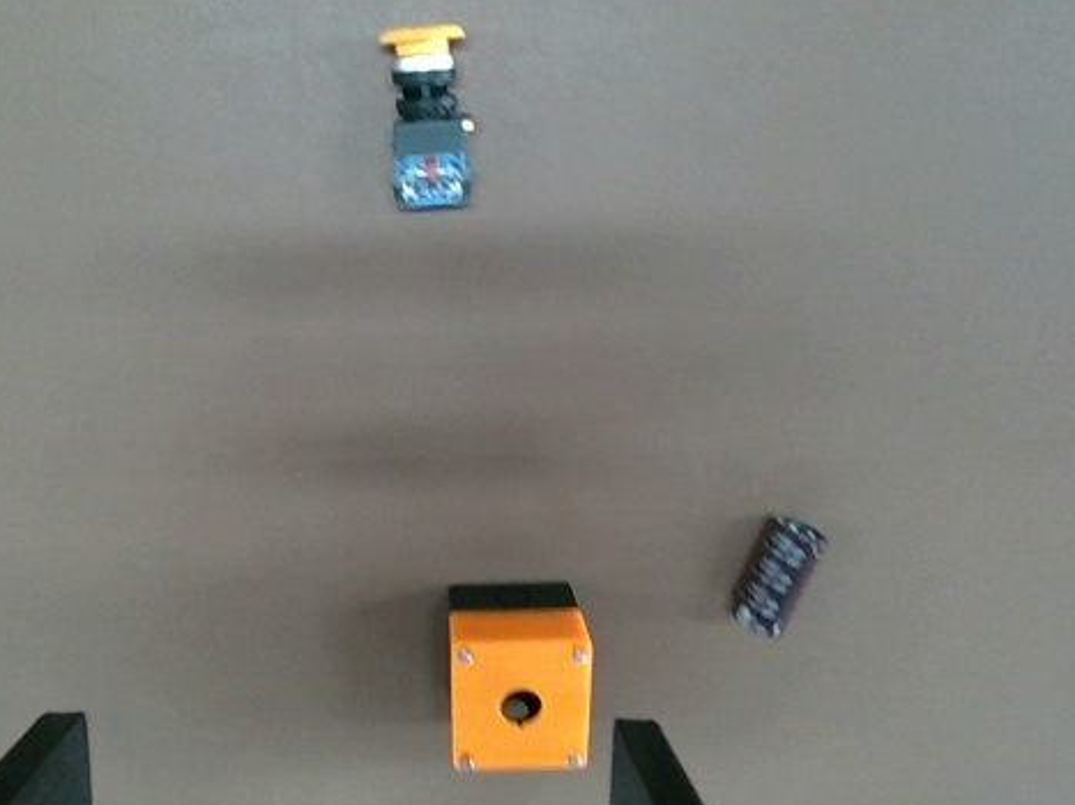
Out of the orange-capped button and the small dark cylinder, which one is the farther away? the small dark cylinder
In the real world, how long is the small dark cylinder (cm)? 6.6 centimeters
